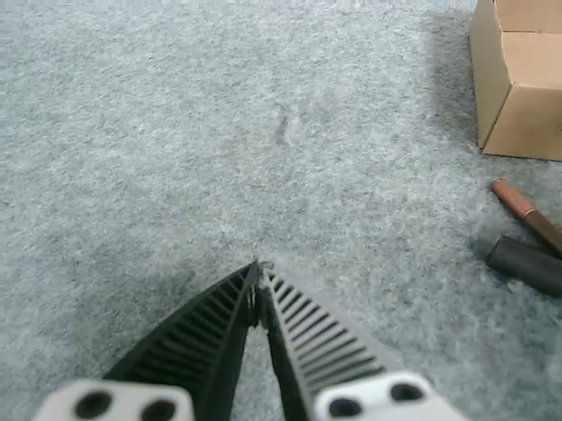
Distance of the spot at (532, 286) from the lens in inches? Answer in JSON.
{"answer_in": 7.5}
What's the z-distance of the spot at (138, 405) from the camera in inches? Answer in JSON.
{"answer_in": 2.7}
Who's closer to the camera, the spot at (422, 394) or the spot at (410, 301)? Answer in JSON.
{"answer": "spot at (422, 394)"}
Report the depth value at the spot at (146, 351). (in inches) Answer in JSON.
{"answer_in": 3.5}
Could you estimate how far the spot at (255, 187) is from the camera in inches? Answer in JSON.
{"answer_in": 10.0}
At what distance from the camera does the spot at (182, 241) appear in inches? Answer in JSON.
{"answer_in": 9.2}
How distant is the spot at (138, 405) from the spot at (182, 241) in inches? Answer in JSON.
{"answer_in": 6.7}
